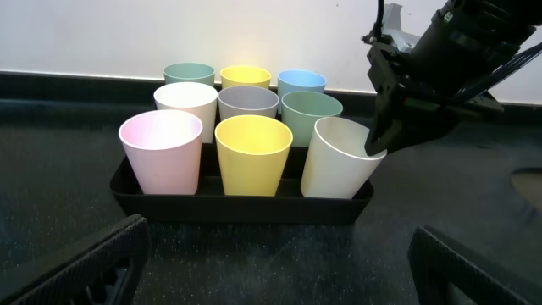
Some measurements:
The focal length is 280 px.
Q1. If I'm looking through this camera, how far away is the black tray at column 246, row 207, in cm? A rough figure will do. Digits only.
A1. 27

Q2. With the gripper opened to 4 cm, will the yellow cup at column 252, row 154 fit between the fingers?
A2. No

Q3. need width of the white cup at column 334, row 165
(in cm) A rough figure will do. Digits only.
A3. 6

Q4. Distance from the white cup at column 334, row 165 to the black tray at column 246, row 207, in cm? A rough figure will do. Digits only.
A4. 9

